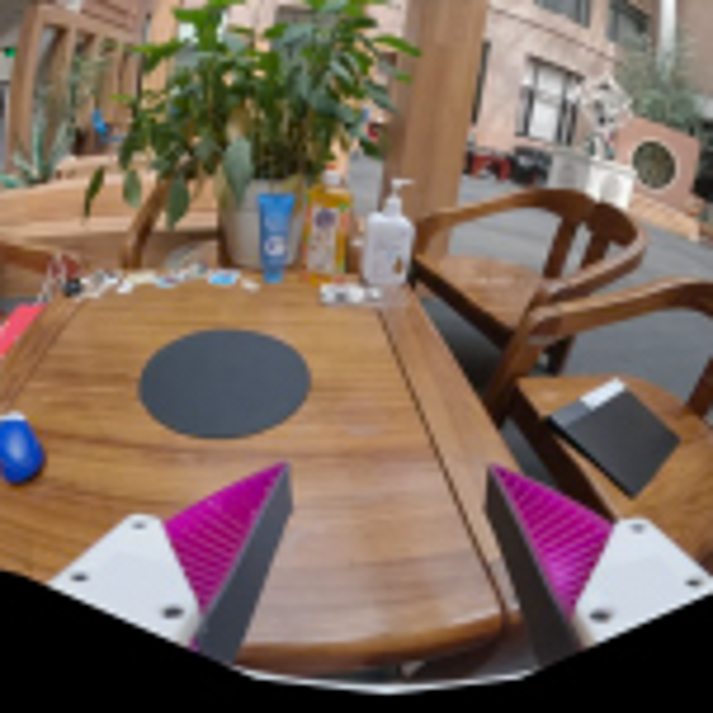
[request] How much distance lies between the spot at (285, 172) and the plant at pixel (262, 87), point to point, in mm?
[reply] Approximately 266 millimetres.
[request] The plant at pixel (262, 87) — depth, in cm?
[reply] Approximately 95.2 centimetres.
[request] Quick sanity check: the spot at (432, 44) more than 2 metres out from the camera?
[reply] No.
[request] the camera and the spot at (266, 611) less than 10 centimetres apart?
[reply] No.
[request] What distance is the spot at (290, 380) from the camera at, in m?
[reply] Approximately 0.496 metres.
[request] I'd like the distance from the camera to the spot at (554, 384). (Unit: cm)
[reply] Approximately 82.1 centimetres.
